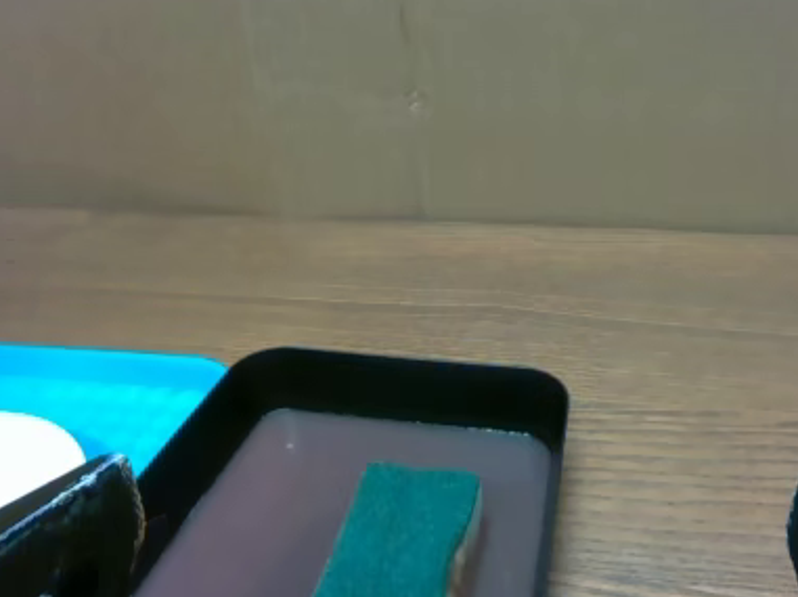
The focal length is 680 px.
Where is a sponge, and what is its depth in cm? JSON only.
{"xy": [390, 581], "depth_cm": 25.6}
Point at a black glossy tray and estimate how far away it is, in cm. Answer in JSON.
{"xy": [306, 413], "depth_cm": 39.2}
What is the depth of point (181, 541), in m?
0.312
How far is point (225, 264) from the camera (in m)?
0.589
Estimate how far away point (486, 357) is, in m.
0.443
